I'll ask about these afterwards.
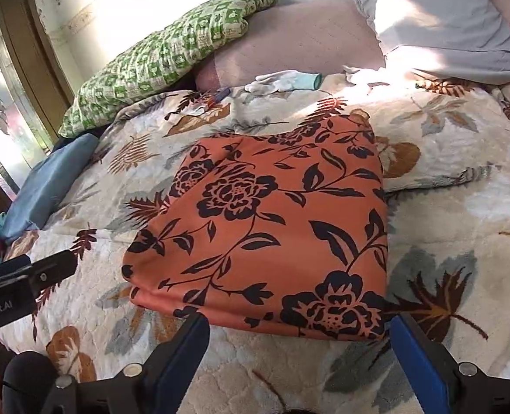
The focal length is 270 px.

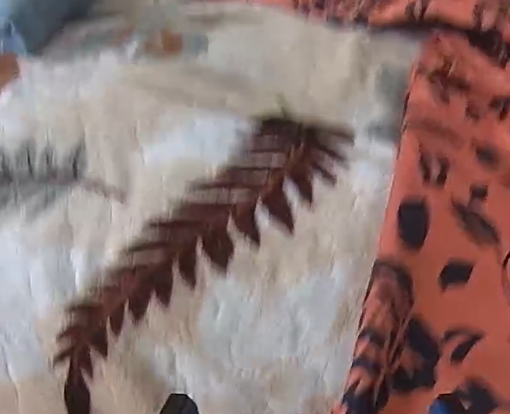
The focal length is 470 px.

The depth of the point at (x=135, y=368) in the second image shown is 8 in.
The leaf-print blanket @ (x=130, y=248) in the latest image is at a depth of 9 in.
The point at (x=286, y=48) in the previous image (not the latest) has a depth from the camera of 23 in.
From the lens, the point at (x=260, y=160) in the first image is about 12 in away.
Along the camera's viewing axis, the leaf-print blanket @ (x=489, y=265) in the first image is 7 in out.
